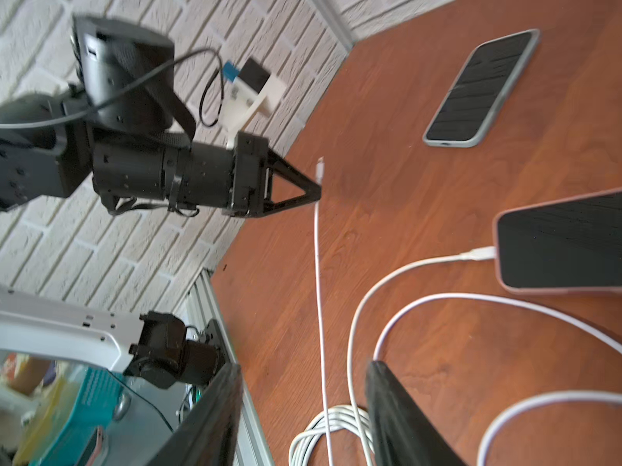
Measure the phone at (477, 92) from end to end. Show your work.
True size ≈ 15.6 cm
Endpoints: (447, 146), (512, 34)
Apparent size = √((512 - 447)² + (146 - 34)²) = 129 px
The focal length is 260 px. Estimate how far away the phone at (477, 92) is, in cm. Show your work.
Distance = focal length × true size / apparent size = 260 × 15.6 / 129 = 31.4 cm
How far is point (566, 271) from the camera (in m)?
0.195
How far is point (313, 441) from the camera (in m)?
0.275
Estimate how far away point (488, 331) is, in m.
0.219
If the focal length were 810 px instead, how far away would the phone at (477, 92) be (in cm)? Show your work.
Distance = focal length × true size / apparent size = 810 × 15.6 / 129 = 98.0 cm
